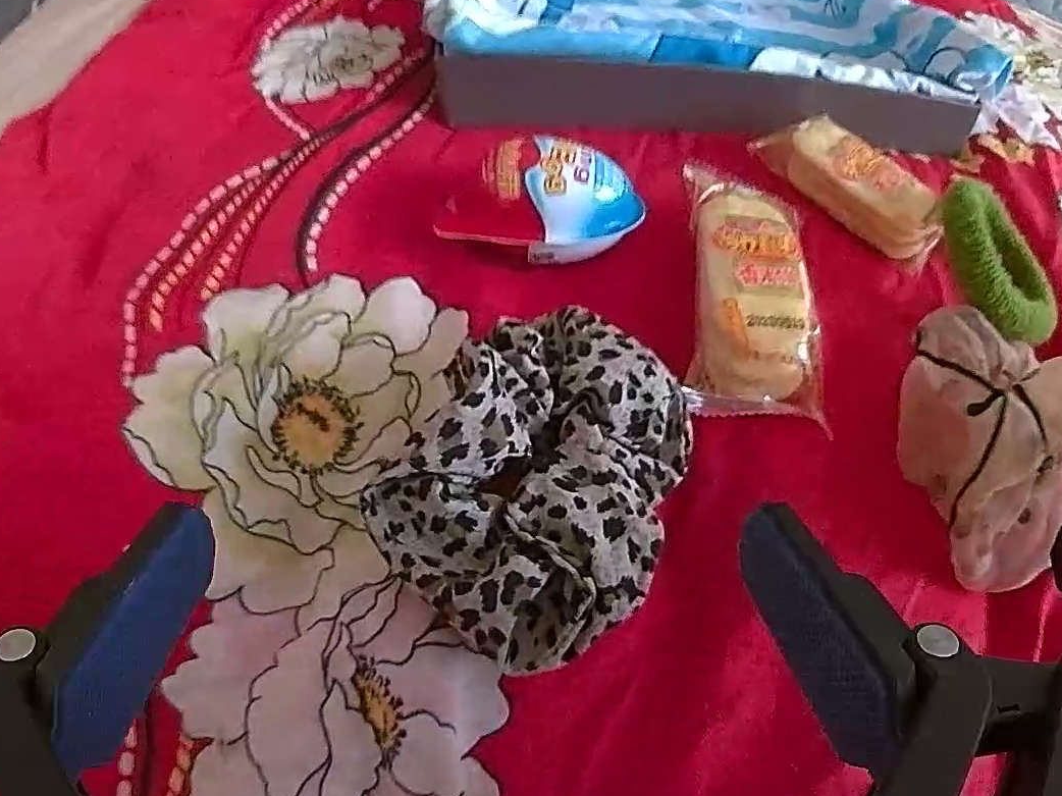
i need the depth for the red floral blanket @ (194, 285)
Roughly 226 millimeters
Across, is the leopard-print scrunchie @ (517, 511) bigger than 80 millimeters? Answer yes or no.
No
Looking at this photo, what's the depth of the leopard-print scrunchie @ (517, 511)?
Roughly 153 millimeters
